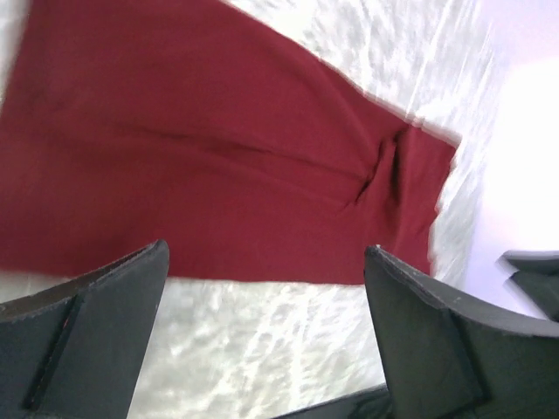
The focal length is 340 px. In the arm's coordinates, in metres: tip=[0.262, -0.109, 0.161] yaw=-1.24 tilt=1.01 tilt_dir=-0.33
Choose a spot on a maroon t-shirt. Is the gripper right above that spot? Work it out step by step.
Maroon t-shirt: pixel (169, 120)
Going straight down, the gripper lands at: (136, 213)
Error right in the picture ≈ 0.028 m
Error up in the picture ≈ 0.070 m
Picture right, in the arm's axes = (cos(yaw), sin(yaw)) = (cos(-1.24), sin(-1.24)) = (0.325, -0.946)
Picture up, in the arm's axes = (-sin(yaw), cos(yaw)) = (0.946, 0.325)
Move = error right × picture right + error up × picture up = 0.028 × (0.325, -0.946) + 0.070 × (0.946, 0.325) = (0.075, -0.004) m
Goal = tip + move = (0.262, -0.109) + (0.075, -0.004) = (0.337, -0.113) m
Distance to move = √(0.075² + (-0.004)²) = 0.075 m
Lined up (within 0.02 m)? 0.075 ≥ 0.02, so no
